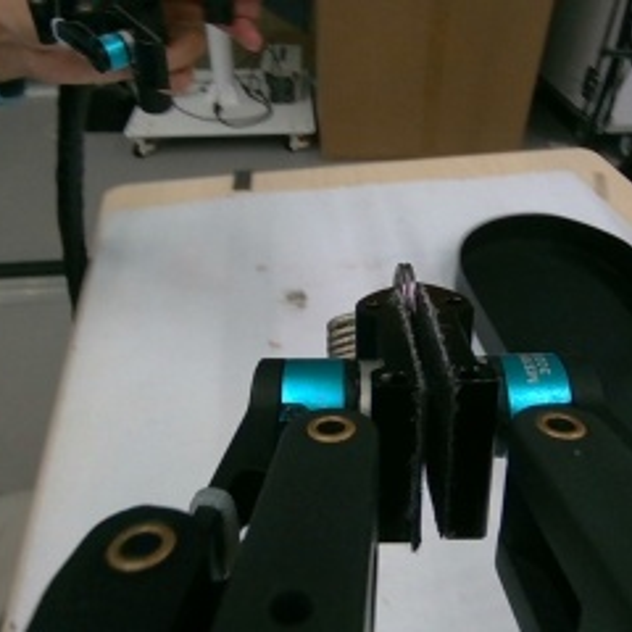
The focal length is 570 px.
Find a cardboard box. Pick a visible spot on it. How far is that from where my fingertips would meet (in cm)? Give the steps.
Where the fingertips would meet: pixel (395, 348), depth ~ 11.2 cm
Cardboard box: pixel (425, 61), depth ~ 180.4 cm
Ahead = object depth - fingertip depth = 180.4 - 11.2 = 169.2 cm
Right of the fingertips ~ 22.9 cm
Down from the fingertips ~ -80.6 cm
Total distance = sqrt(ahead**2 + right**2 + down**2) = sqrt(169.2**2 + 22.9**2 + (-80.6)**2) = 188.8 cm
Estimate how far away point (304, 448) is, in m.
0.067
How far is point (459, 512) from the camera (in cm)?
8.6
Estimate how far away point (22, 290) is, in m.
1.708
